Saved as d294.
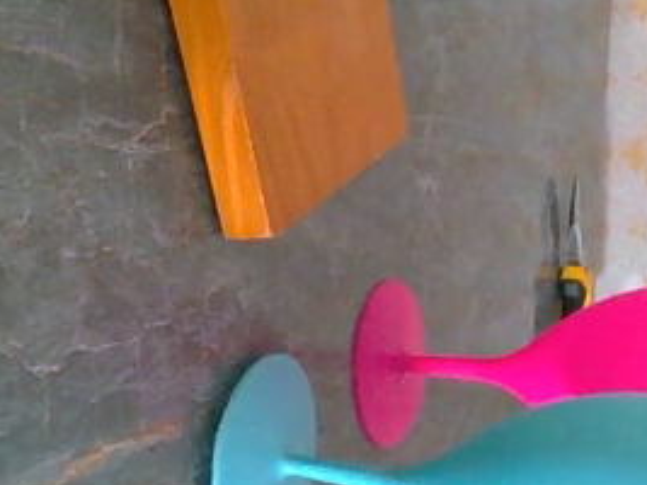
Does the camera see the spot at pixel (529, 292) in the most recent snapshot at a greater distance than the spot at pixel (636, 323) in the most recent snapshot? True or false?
True

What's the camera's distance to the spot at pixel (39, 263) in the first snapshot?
Approximately 0.241 metres

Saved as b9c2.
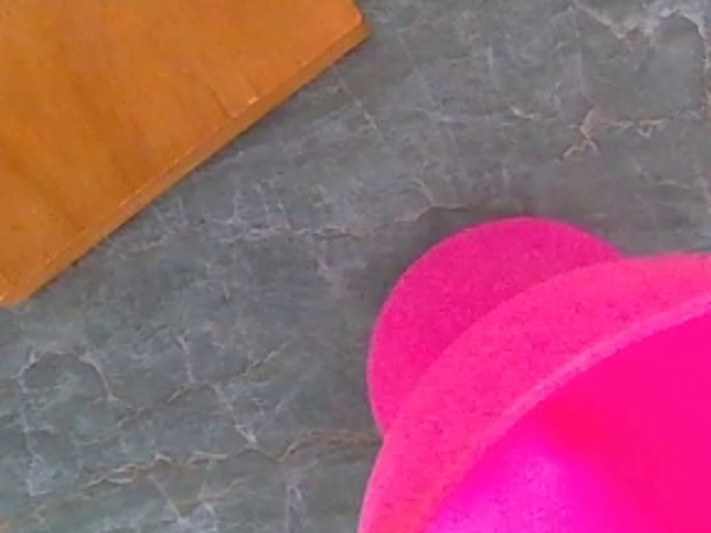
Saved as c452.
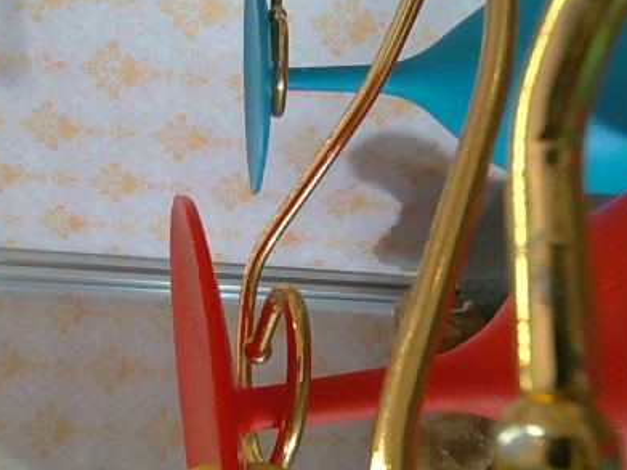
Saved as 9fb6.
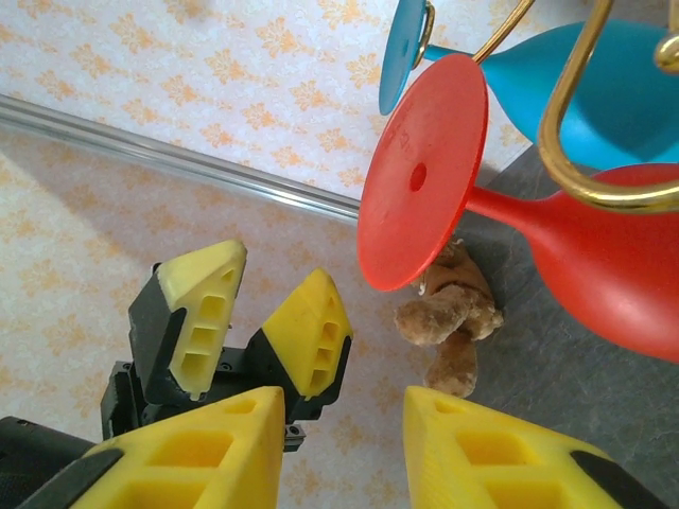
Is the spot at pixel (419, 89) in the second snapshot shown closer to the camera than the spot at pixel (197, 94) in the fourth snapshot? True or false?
True

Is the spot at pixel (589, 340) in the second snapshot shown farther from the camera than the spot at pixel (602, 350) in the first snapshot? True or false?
False

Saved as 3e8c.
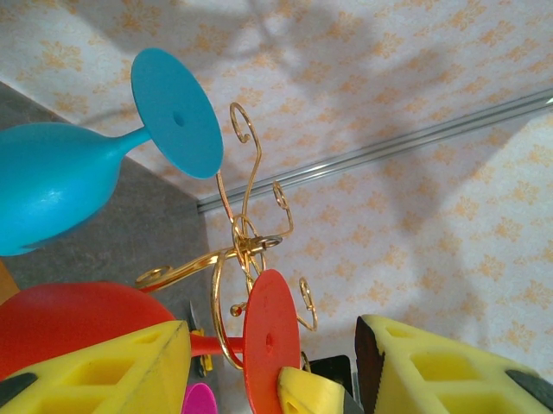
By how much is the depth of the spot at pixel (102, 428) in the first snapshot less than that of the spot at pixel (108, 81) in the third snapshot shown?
0.275 metres

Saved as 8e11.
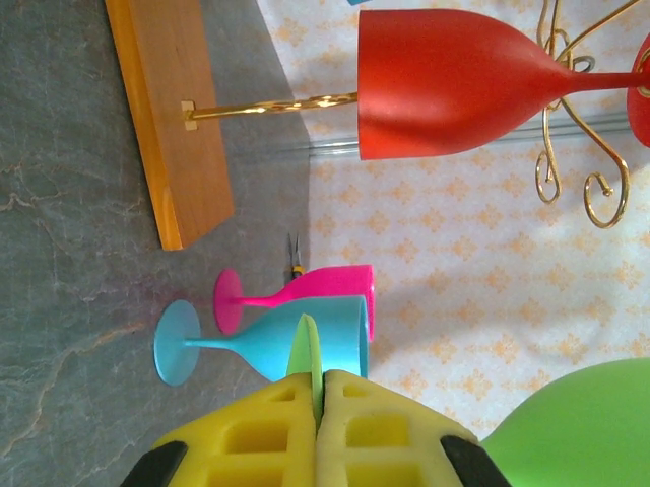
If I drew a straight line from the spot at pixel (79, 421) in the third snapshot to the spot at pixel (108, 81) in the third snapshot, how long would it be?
Approximately 0.356 metres

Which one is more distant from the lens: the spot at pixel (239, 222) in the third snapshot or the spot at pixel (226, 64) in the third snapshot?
The spot at pixel (239, 222) in the third snapshot

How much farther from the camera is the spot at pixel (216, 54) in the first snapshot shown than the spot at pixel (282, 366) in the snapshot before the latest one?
0.107 metres

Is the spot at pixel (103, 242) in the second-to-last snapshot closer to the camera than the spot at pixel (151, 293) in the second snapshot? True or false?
False

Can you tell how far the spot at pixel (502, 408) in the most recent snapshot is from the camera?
Approximately 0.769 metres

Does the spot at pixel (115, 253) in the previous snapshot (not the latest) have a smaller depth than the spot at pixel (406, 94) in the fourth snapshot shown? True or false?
False

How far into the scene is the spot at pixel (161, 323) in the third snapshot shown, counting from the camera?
Approximately 0.733 metres

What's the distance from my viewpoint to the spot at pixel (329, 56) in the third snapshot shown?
Approximately 0.542 metres

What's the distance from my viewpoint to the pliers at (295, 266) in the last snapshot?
Approximately 0.761 metres

